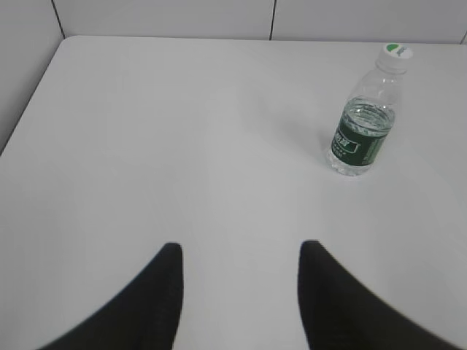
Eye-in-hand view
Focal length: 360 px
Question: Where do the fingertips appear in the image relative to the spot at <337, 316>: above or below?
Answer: above

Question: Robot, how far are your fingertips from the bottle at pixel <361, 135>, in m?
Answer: 0.354 m

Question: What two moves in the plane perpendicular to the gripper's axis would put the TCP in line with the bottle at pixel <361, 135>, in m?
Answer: 0.150 m to the right; 0.052 m down

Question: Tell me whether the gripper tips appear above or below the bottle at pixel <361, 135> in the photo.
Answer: below

